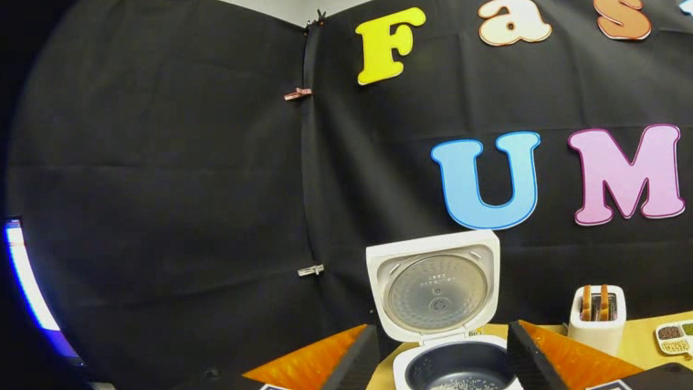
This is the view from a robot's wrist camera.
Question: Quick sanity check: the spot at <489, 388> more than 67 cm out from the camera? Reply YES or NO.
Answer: NO

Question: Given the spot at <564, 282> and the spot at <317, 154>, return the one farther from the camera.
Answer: spot at <317, 154>

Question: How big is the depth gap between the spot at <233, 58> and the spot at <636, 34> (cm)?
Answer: 48.9

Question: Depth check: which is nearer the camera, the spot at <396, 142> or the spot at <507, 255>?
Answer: spot at <507, 255>

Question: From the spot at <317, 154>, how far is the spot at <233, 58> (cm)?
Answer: 52.5

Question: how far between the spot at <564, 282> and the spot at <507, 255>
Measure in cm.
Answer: 20.4

